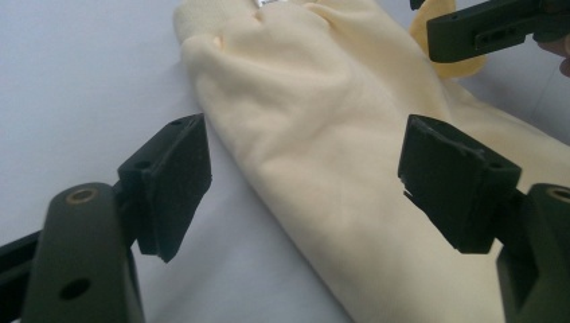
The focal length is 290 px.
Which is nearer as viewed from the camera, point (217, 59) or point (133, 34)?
point (217, 59)

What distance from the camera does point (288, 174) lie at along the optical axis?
12.6cm

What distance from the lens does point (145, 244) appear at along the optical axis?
0.074 meters

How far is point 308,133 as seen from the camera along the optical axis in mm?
132

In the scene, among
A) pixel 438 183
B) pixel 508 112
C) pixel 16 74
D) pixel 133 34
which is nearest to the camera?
pixel 438 183

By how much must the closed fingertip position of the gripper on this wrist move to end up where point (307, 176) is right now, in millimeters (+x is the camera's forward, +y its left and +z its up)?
(21, -5, -11)

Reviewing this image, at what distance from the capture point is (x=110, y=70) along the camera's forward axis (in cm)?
16.7

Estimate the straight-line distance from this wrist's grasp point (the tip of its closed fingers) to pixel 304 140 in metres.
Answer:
0.025

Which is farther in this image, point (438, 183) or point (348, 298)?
point (348, 298)

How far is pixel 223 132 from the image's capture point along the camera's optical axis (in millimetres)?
137

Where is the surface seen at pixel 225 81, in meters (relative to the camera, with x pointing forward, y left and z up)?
(0.135, 0.028, 0.037)

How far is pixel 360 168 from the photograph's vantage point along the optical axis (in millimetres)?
138

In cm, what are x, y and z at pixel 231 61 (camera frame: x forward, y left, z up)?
(13.3, 2.4, 4.6)

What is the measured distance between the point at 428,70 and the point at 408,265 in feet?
0.347

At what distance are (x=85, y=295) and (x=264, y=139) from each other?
0.090 meters

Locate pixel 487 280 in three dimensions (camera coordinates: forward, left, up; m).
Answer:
(0.134, -0.093, -0.055)

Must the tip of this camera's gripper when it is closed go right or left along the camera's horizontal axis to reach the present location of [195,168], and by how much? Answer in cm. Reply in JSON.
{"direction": "left", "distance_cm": 3.3}

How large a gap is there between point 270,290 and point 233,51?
111 mm

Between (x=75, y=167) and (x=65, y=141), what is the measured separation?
1.6 centimetres

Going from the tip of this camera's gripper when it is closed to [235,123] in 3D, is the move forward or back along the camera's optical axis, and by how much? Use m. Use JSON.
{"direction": "forward", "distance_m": 0.025}

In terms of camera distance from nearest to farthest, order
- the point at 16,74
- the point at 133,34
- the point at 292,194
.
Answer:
the point at 292,194, the point at 16,74, the point at 133,34

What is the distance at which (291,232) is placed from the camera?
0.129 metres

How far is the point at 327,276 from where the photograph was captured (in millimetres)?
127

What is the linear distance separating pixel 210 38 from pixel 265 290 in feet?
0.392

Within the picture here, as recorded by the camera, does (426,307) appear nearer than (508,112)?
Yes

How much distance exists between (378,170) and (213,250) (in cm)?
8.5

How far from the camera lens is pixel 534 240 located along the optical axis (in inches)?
2.38
